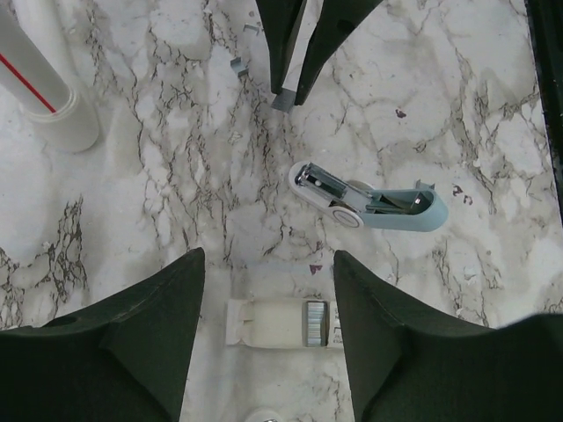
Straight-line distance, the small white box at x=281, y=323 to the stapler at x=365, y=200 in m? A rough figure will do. 0.10
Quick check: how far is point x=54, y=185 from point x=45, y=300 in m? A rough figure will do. 0.08
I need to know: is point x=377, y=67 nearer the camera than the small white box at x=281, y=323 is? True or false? false
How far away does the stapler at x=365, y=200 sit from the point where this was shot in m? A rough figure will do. 0.24
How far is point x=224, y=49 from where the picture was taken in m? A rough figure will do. 0.29
